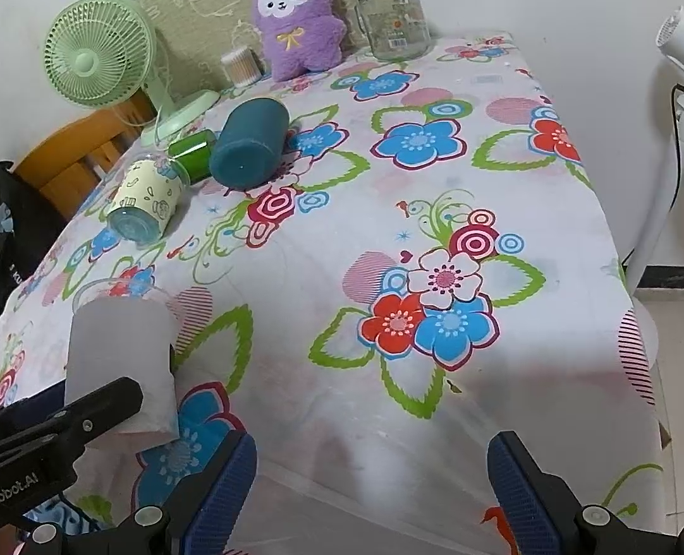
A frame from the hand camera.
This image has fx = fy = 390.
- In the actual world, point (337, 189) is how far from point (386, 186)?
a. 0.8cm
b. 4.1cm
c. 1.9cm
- b
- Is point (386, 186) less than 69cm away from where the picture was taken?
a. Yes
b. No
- a
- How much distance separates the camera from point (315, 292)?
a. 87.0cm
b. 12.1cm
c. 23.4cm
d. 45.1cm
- c
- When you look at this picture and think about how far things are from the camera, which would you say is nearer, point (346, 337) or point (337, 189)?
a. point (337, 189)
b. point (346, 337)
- b
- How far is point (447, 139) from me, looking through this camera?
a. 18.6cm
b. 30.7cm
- b
